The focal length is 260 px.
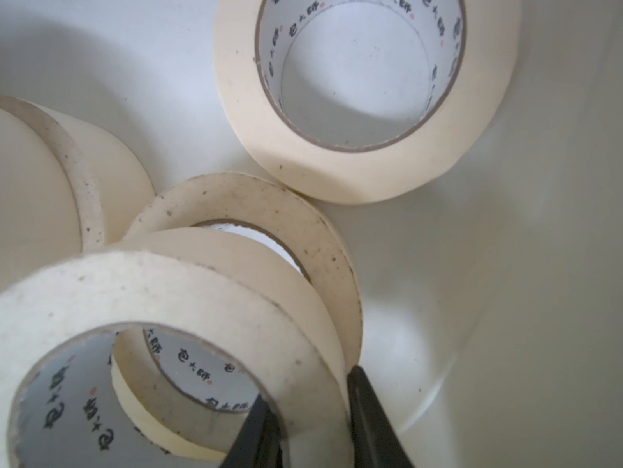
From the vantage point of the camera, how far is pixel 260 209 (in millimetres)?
109

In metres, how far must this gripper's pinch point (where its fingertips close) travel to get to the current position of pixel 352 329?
0.024

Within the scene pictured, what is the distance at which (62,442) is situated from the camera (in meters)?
0.087

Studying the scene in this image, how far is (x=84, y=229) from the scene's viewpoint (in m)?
0.118

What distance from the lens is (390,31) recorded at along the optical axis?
0.131 metres

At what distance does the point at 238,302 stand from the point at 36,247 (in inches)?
3.73

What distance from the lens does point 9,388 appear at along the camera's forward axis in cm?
7.1

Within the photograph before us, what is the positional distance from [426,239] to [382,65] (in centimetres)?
8.5

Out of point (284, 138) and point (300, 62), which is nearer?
point (284, 138)

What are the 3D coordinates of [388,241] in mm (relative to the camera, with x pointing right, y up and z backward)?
(41, -4, -138)

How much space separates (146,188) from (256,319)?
119 millimetres

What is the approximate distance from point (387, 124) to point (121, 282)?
0.419 ft

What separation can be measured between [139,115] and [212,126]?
45 millimetres

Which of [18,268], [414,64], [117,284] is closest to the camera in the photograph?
[117,284]

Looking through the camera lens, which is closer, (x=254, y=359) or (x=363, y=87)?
(x=254, y=359)

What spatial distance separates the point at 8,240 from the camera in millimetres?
93

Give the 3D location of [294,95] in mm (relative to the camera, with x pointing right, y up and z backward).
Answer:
(-9, 69, -139)

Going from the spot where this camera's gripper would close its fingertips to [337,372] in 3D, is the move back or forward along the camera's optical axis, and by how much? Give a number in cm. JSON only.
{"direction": "back", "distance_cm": 2.3}

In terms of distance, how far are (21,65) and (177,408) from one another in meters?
0.204

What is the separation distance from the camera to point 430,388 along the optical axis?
0.449 feet

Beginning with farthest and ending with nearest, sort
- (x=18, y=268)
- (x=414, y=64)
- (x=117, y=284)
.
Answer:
(x=414, y=64) → (x=18, y=268) → (x=117, y=284)

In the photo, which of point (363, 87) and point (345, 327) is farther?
point (363, 87)

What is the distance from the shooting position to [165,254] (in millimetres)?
66

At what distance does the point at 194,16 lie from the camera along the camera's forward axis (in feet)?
0.470

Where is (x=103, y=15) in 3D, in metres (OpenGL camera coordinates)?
(-0.118, 0.115, -0.149)

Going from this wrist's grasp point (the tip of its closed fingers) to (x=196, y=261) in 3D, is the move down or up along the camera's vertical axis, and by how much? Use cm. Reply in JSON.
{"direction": "up", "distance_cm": 4.4}

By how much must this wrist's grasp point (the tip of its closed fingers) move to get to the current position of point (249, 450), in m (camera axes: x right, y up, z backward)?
(-0.016, 0.004, 0.034)
